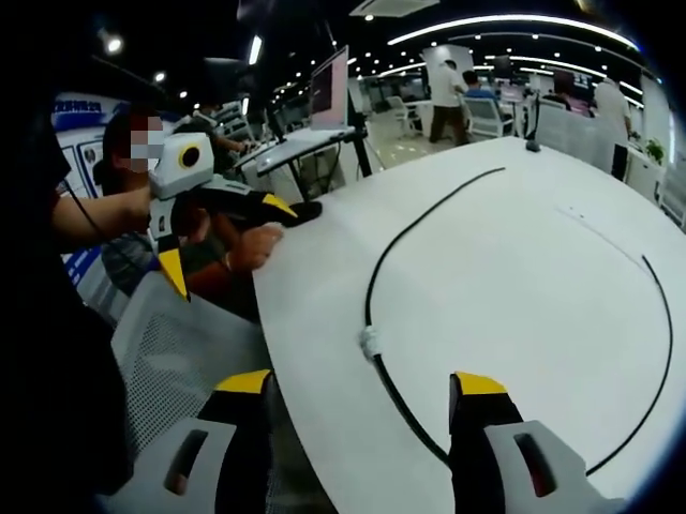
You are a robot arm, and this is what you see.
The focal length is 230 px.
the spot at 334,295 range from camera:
307 mm.
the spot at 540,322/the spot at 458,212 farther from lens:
The spot at 458,212.
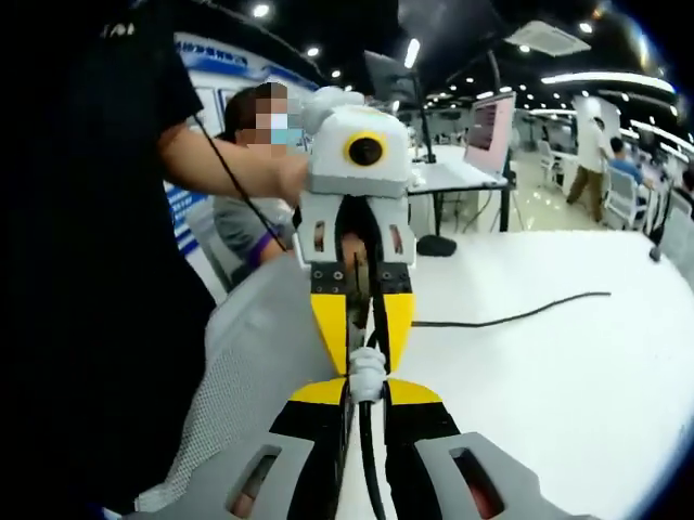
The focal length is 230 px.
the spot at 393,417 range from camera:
71 mm.
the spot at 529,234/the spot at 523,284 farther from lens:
The spot at 529,234.
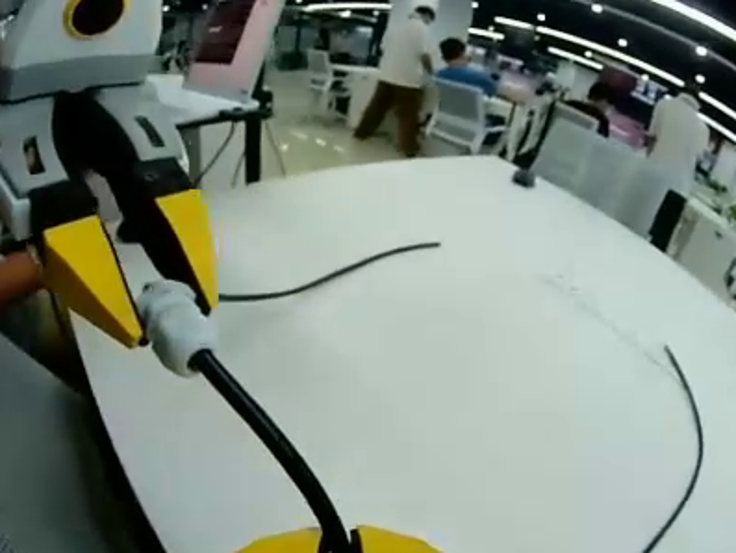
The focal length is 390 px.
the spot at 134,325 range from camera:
103 mm.
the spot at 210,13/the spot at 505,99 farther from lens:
The spot at 505,99.
